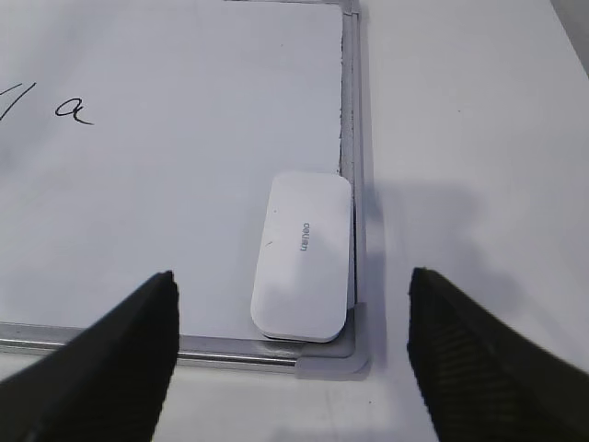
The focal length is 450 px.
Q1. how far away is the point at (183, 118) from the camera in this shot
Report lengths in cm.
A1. That's 43 cm.

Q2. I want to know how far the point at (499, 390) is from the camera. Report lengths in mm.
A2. 74 mm from the camera.

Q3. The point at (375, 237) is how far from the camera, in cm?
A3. It's roughly 36 cm from the lens.

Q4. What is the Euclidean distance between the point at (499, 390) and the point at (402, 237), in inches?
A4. I get 11 in.

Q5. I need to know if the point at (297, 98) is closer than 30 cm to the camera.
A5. Nope.

